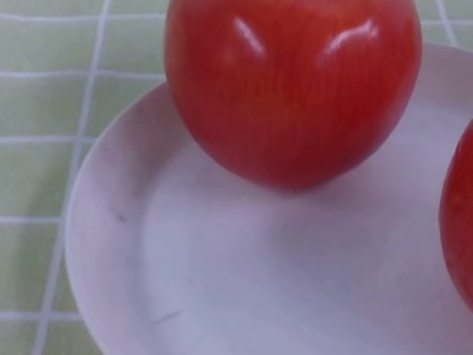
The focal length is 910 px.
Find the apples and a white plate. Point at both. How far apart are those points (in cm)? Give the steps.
Apples: at (292, 54), depth ≈ 25.4 cm
White plate: at (244, 352), depth ≈ 25.6 cm
Difference across the image ≈ 8.5 cm
Depth difference = 25.6 - 25.4 = 0.2 cm
Distance = sqrt(difference across the image^2 + depth difference^2) = sqrt(8.5^2 + 0.2^2) = 8.5 cm
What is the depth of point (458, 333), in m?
0.26
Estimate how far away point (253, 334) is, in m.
0.26
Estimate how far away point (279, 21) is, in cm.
25.5
